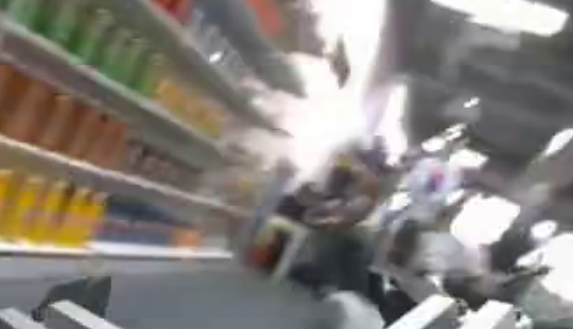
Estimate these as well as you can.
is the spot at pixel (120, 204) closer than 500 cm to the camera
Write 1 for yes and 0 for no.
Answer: 1
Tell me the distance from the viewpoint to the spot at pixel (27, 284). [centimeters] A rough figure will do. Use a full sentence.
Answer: The estimated depth of the spot at pixel (27, 284) from the camera is 191 cm.
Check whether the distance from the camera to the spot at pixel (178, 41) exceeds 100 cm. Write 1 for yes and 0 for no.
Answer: 1
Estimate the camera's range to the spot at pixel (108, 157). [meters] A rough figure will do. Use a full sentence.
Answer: From where the picture was taken, the spot at pixel (108, 157) is about 2.31 m away.
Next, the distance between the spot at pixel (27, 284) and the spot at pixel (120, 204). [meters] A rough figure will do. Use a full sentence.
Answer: The distance from the spot at pixel (27, 284) to the spot at pixel (120, 204) is 0.82 m.
